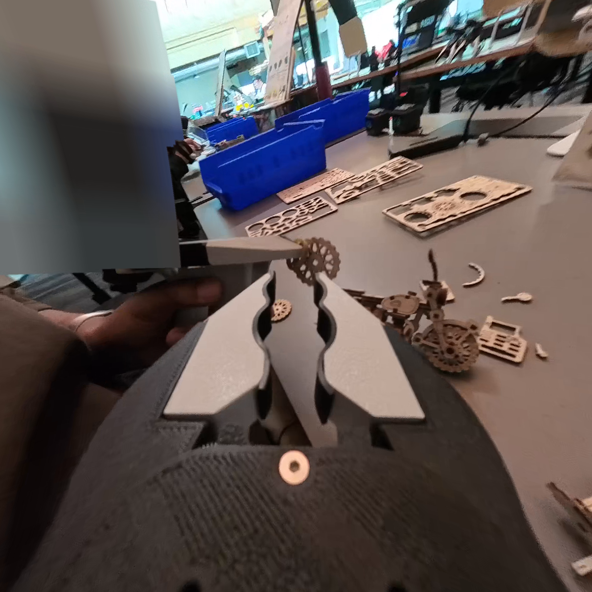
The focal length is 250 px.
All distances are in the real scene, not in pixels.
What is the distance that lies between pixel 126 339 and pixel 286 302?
160 millimetres

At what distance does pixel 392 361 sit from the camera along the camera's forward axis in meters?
0.08

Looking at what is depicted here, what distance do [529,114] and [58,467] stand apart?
2.894 ft

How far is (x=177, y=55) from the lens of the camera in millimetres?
4516

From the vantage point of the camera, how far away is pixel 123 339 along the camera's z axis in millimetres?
195

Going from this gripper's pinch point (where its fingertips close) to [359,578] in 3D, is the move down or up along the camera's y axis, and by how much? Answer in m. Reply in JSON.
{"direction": "down", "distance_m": 0.057}

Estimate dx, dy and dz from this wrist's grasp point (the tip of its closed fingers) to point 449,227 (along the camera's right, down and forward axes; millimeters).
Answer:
(198, -74, 167)

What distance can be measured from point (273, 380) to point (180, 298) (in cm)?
11.2

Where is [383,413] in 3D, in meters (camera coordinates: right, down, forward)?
(0.023, 0.030, 0.064)

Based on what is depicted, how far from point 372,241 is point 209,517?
1.133 feet

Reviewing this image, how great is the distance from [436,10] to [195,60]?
4.84 meters

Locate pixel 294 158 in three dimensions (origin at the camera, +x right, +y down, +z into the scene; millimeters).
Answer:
(-4, -327, 589)

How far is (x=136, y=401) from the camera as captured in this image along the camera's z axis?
0.217 ft

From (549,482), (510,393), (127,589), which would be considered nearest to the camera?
(127,589)

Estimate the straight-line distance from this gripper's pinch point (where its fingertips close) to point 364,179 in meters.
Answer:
0.43

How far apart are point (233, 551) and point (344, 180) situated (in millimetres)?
579

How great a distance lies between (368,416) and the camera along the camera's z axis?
6.4 cm

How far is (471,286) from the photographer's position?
0.24m

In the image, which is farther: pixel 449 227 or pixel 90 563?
pixel 449 227

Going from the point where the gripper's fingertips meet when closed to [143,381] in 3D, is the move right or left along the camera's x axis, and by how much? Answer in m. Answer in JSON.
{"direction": "left", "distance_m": 0.044}

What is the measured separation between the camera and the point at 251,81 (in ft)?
15.79

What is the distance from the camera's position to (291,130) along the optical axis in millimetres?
715

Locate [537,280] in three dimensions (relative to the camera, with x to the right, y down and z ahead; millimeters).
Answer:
(220, -14, 226)

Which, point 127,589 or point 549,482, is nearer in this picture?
point 127,589

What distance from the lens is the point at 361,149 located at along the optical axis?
689 millimetres

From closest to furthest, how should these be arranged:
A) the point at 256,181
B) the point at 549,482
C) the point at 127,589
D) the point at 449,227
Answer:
the point at 127,589 → the point at 549,482 → the point at 449,227 → the point at 256,181

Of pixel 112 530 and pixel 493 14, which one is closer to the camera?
pixel 112 530
